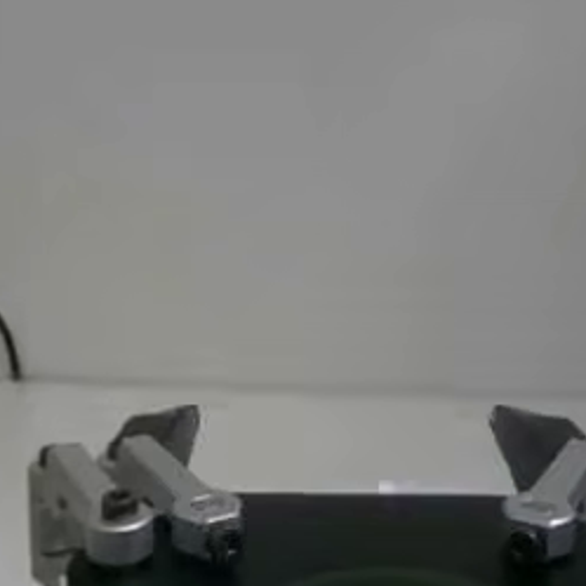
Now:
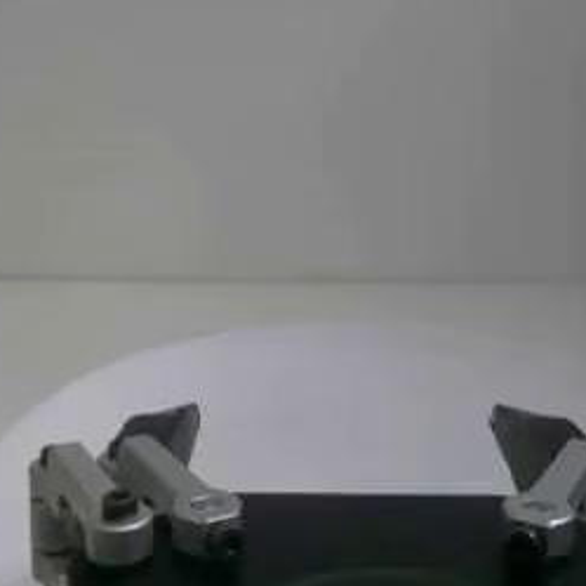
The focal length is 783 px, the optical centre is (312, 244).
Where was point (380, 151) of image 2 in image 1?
[520, 252]
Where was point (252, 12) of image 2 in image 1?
[376, 105]
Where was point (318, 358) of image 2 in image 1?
hidden
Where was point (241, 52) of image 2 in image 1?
[364, 148]
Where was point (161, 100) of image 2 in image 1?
[280, 199]
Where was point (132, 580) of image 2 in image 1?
on the gripper
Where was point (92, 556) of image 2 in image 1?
on the gripper
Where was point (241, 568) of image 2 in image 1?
on the gripper
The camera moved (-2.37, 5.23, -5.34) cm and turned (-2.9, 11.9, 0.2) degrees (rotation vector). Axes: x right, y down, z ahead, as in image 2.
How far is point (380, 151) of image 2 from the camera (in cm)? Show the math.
Match in image 1: (520, 252)
Lens distortion: small
Corrected for the turn = (520, 252) rotated by (2.9, -11.9, -0.2) degrees = (353, 212)
Parallax in y = 212 − 151 = 61 px
Pixels from centre = 212 − 244 = -32 px
Depth = (focal length × move down − pixels from centre × move ahead) / parallax = (783 × 5.23 − (-32) × (-5.34)) / 61 = (4095.09 − 170.88) / 61 = 3924.21 / 61 = 64.3 cm
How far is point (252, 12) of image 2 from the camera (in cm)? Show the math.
Match in image 1: (376, 105)
Lens distortion: small
Corrected for the turn = (376, 105) rotated by (2.9, -11.9, -0.2) degrees = (212, 63)
Parallax in y = 63 − 12 = 51 px
Pixels from centre = 63 − 244 = -181 px
Depth = (focal length × move down − pixels from centre × move ahead) / parallax = (783 × 5.23 − (-181) × (-5.34)) / 51 = (4095.09 − 966.54) / 51 = 3128.55 / 51 = 61.3 cm
